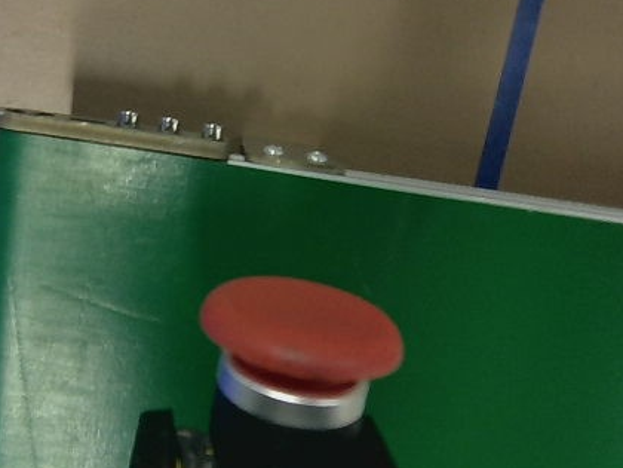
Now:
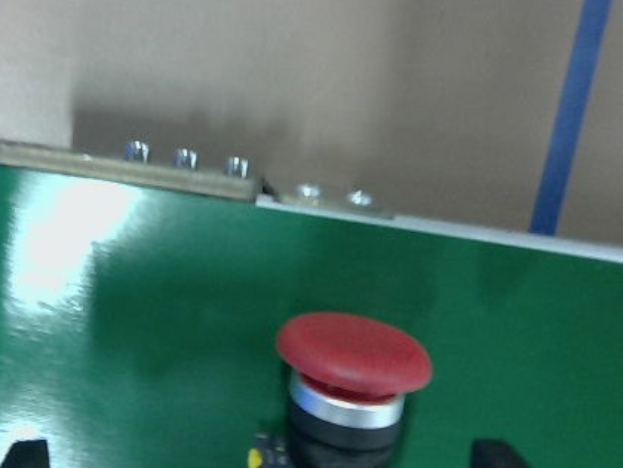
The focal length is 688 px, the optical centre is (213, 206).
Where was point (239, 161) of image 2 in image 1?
[214, 126]
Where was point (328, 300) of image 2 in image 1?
[288, 244]
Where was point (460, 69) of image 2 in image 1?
[414, 42]
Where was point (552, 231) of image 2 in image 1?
[495, 183]
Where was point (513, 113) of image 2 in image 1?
[460, 81]
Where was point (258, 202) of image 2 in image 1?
[230, 161]
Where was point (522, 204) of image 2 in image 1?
[469, 159]
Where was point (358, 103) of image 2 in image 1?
[323, 72]
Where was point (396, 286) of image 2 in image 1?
[345, 231]
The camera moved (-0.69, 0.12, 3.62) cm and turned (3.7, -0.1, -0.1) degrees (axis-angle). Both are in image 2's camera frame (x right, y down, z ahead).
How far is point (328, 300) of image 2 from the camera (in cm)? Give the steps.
Match in image 1: (288, 244)
Lens distortion: small
Corrected for the turn = (288, 244) rotated by (-3.7, 0.1, 0.1) degrees = (290, 289)
Shift in x = 290 - 328 = -38 px
Pixels from centre = 290 - 213 = 77 px
Depth = (focal length × move right - pixels from centre × move ahead) / shift = (688 × (-0.69) - 77 × 3.62) / (-38) = (-474.72 - 278.74) / (-38) = -753.46 / (-38) = 19.8 cm
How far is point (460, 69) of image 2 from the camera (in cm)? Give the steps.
Match in image 1: (414, 42)
Lens distortion: small
Corrected for the turn = (414, 42) rotated by (-3.7, 0.1, 0.1) degrees = (413, 89)
Shift in x = 413 - 460 = -47 px
Pixels from centre = 413 - 213 = 200 px
Depth = (focal length × move right - pixels from centre × move ahead) / shift = (688 × (-0.69) - 200 × 3.62) / (-47) = (-474.72 - 724) / (-47) = -1198.72 / (-47) = 25.5 cm
